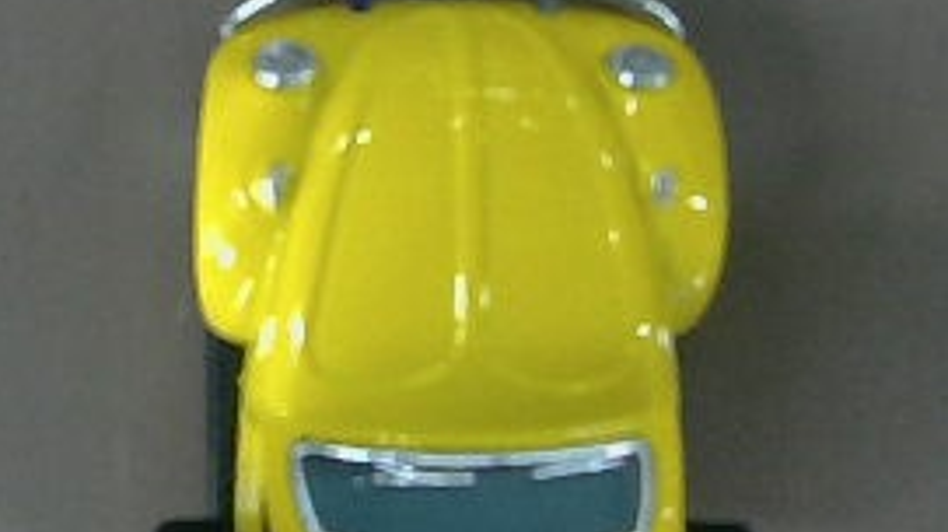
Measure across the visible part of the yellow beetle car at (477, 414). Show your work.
True span ≈ 3.7 cm
Edges: (239, 414), (676, 414)
Span in pixels = 676 - 239 = 437 px
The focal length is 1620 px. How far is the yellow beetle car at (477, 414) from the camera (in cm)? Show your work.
Distance from the camera = focal length * true span / span in pixels = 1620 * 3.7 / 437 = 13.7 cm
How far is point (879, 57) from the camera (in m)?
0.163
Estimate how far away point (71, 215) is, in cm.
16.2
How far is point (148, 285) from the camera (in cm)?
16.3
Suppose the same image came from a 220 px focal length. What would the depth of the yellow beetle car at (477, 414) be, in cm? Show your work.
Distance from the camera = focal length * true span / span in pixels = 220 * 3.7 / 437 = 1.9 cm
